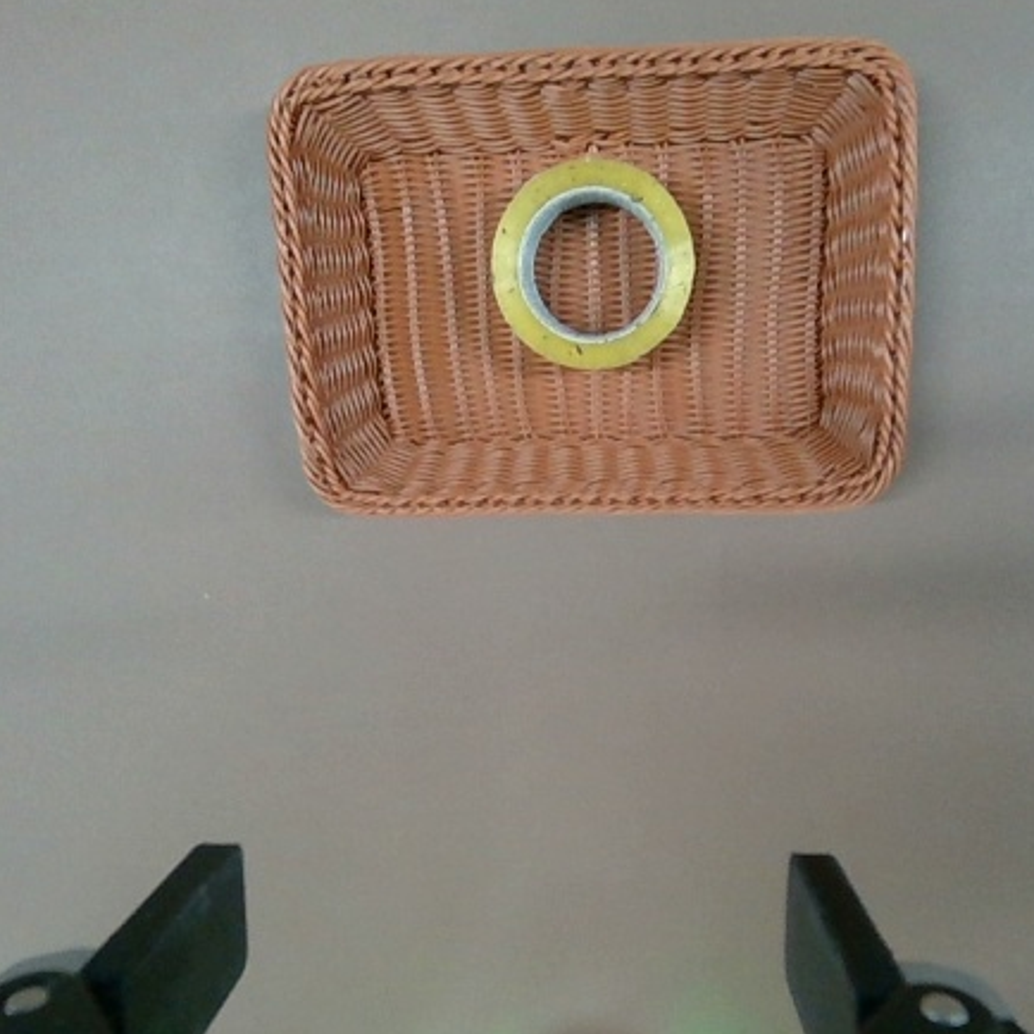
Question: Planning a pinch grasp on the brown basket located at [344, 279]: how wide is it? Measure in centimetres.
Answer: 24.5 centimetres

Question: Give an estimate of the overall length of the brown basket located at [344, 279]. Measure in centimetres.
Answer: 34.6 centimetres

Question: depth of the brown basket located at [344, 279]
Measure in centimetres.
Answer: 54.9 centimetres

